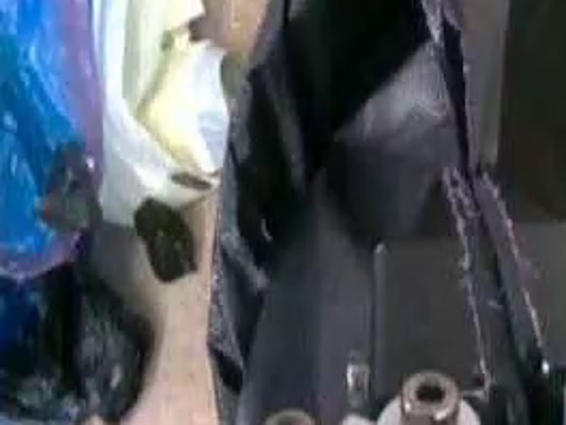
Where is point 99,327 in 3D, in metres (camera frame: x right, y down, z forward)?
(-0.146, 0.070, 0.591)

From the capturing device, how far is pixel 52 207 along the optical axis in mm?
566

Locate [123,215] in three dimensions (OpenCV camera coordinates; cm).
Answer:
(-13.3, 0.2, 61.7)

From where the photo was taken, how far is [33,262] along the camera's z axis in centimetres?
58.3

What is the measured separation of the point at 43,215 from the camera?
0.570 m

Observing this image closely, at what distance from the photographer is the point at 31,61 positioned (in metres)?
0.544

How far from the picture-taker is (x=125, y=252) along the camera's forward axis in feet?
2.146

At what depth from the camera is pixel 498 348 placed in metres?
0.094

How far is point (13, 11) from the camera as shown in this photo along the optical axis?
0.544 meters

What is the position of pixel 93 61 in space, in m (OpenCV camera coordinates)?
(-0.144, -0.088, 0.565)

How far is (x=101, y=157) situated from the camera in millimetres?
563

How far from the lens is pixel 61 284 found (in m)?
0.601
